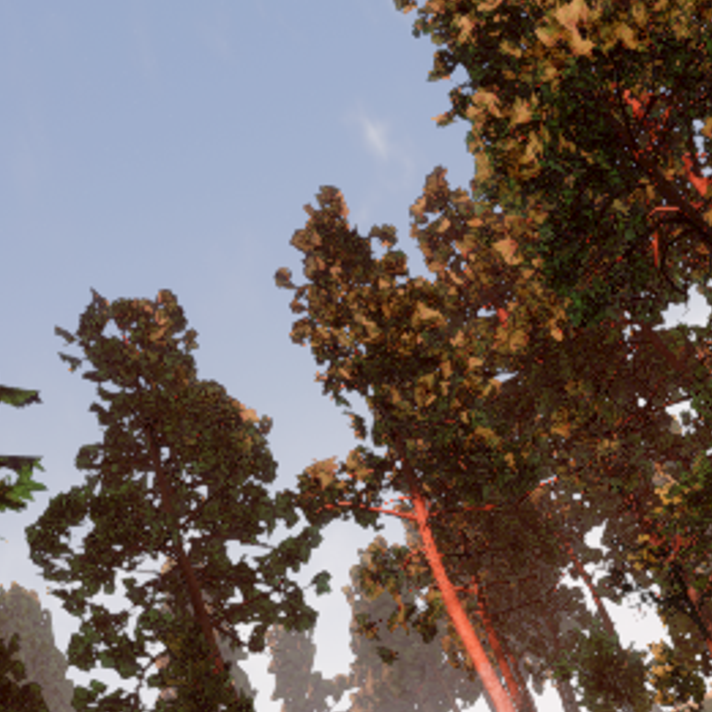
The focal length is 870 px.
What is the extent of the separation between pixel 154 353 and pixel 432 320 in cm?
1672

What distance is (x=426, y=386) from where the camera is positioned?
34.6m

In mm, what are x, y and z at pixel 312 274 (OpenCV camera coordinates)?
(-1587, -3214, 41195)

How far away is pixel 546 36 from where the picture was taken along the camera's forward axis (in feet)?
75.4

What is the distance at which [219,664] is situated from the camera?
37.4m

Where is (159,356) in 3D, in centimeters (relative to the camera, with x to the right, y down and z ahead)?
(-1003, 53, 4966)

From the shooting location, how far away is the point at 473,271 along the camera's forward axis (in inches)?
2033

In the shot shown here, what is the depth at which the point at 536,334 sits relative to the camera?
46529mm

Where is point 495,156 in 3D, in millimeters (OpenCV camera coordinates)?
(4077, -5266, 25728)

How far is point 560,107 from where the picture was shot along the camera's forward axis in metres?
23.3

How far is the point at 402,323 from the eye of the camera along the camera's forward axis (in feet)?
123

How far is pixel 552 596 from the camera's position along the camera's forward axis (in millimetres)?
66246

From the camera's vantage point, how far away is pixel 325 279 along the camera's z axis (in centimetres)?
4175
